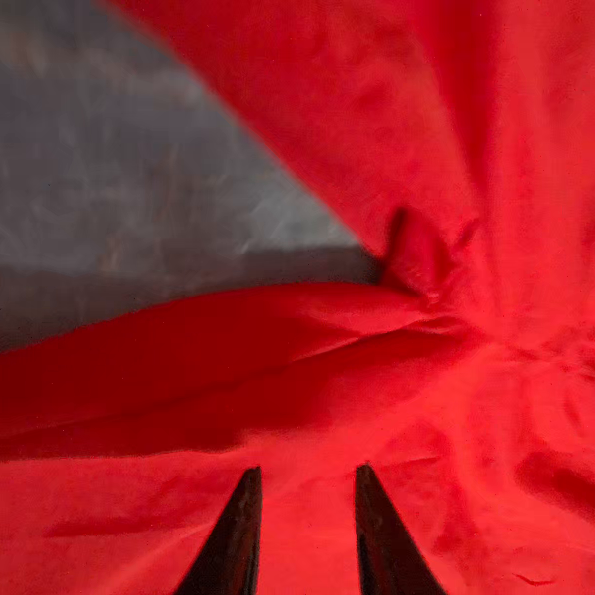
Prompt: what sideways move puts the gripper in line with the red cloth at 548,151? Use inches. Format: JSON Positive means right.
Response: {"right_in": 3.9}

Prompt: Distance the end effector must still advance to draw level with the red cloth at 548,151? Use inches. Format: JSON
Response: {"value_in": 3.3}

